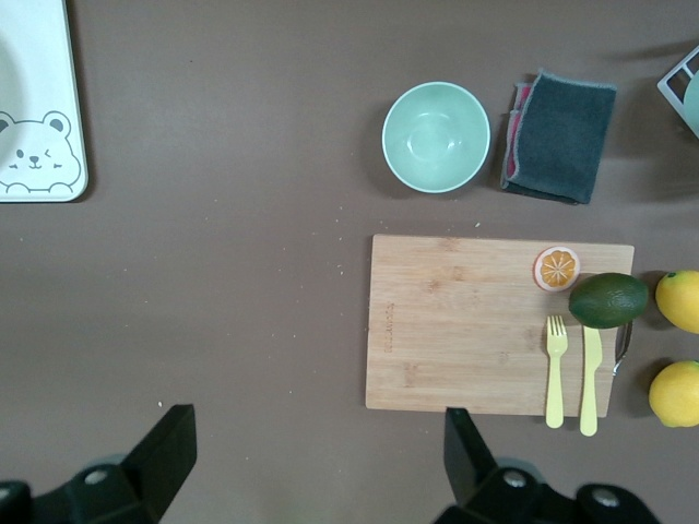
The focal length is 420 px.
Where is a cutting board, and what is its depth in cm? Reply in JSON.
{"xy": [460, 308], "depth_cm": 54.1}
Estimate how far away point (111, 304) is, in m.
0.568
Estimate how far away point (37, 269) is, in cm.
56.3
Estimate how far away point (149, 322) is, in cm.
57.2
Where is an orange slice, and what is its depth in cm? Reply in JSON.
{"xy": [557, 266], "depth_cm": 52.3}
